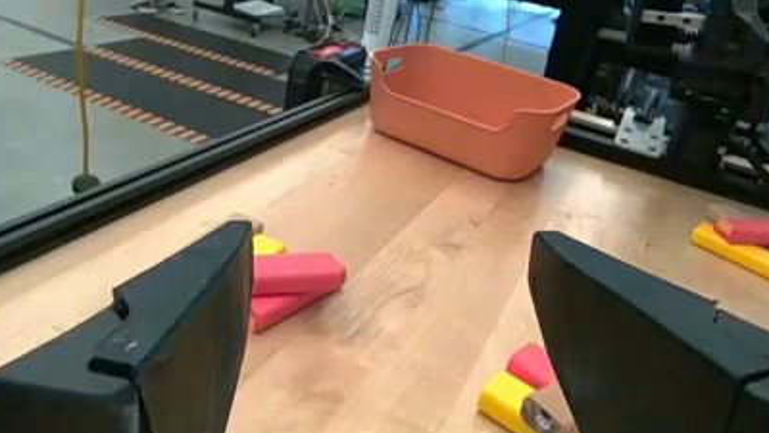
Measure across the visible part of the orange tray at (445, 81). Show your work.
Real size: about 19.2 cm
Edge pixels: (372, 82), (557, 139)
Apparent size = sqrt((557 - 372)^2 + (139 - 82)^2) = 194 px
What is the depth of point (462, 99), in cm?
73.4
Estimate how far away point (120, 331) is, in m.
0.07
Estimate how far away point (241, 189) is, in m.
0.50
